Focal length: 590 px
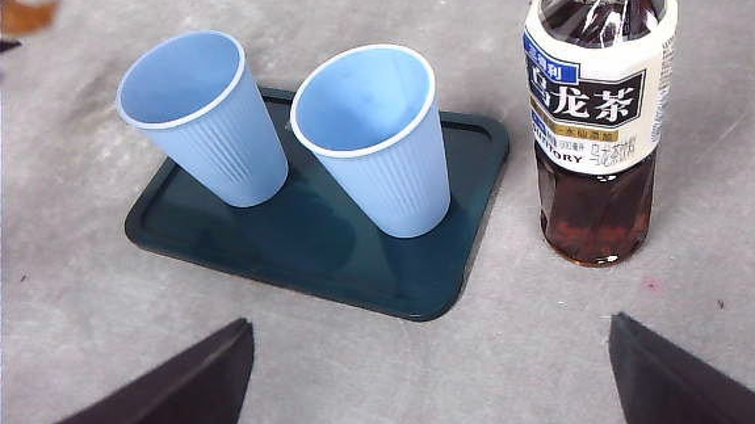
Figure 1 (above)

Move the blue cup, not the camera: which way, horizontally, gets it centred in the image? right
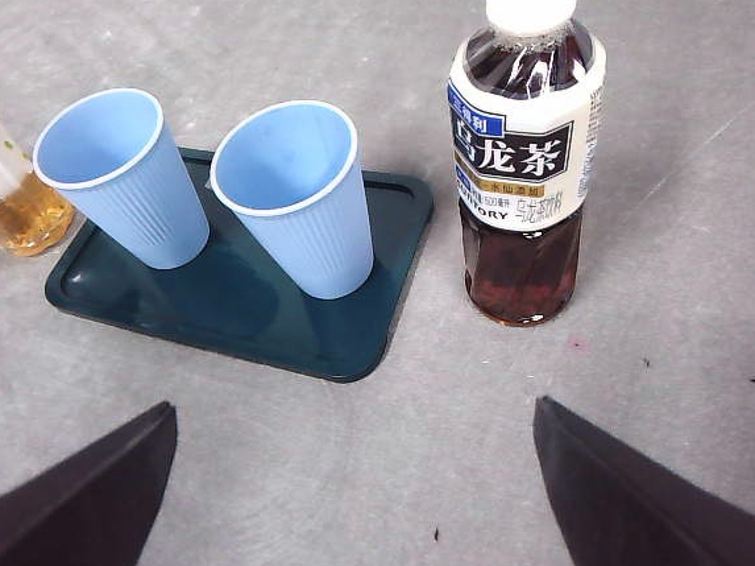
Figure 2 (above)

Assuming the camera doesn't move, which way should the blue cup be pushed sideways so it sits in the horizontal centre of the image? right
